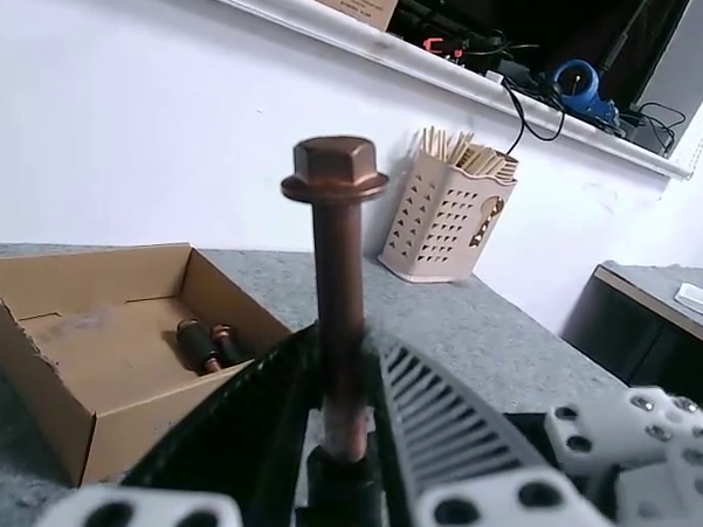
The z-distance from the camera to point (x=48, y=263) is 37.9 centimeters.
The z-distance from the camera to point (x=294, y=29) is 53.9 centimeters.
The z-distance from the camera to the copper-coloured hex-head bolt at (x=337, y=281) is 11.3 centimeters.
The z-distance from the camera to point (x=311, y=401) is 11.6 centimeters.
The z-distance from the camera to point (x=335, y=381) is 12.2 centimeters.
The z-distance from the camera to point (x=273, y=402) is 10.2 centimeters.
